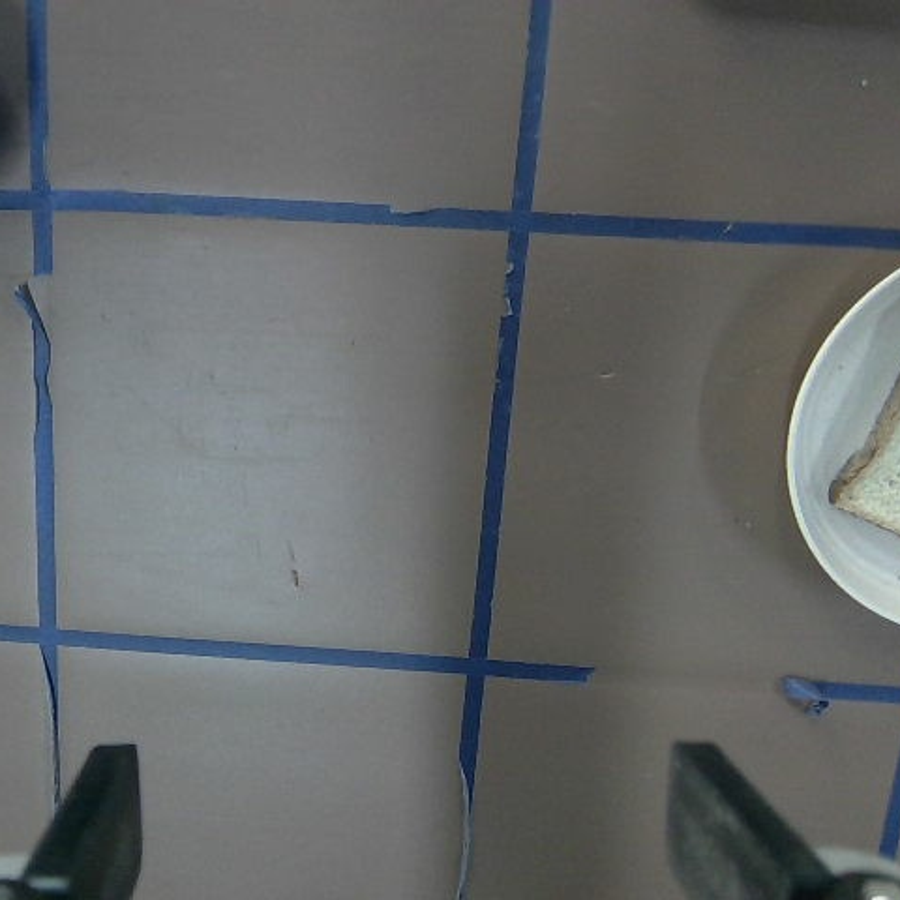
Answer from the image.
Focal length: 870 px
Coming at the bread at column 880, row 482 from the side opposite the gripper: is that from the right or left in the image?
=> right
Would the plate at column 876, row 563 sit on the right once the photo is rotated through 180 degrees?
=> no
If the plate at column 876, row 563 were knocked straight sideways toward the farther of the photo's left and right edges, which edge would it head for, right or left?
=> left
